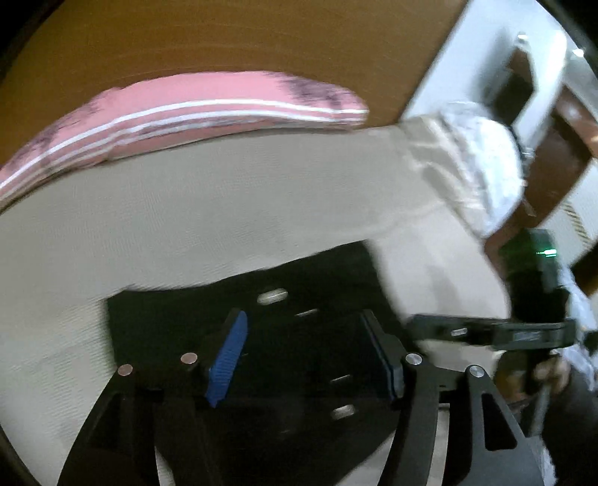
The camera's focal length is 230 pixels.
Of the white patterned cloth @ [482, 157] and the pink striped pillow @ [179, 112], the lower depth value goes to the pink striped pillow.
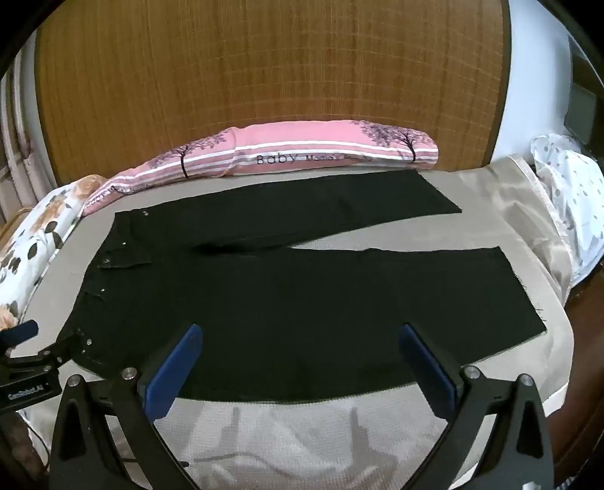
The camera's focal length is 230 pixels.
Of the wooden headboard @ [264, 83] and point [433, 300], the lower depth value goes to point [433, 300].
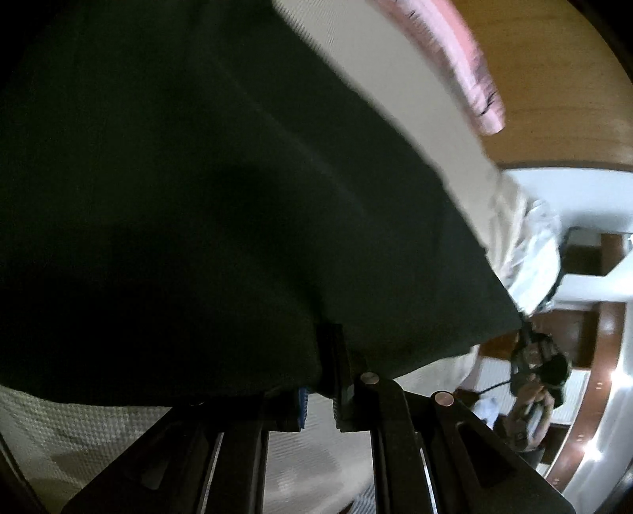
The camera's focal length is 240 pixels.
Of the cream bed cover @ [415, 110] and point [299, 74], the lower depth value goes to point [299, 74].
